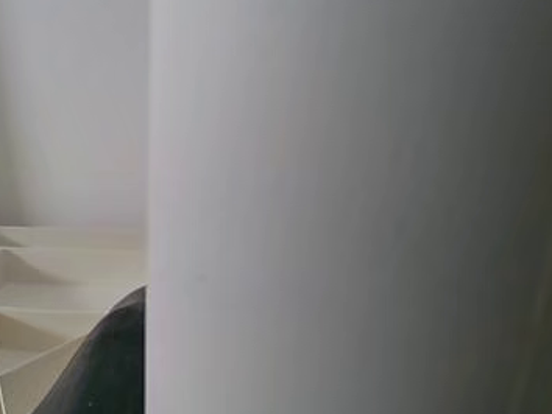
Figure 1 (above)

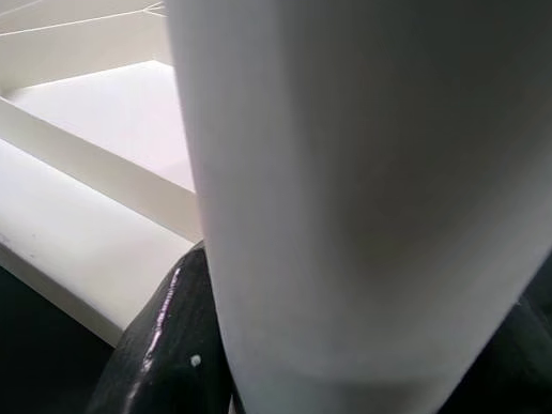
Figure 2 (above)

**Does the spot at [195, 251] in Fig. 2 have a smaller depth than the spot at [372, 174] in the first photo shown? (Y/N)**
N

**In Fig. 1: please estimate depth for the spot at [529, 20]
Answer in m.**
approximately 0.048 m

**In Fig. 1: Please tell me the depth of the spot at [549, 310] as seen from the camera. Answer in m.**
approximately 0.056 m

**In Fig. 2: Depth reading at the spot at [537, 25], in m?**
approximately 0.040 m

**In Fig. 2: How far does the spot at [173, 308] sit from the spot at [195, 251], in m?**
approximately 0.012 m

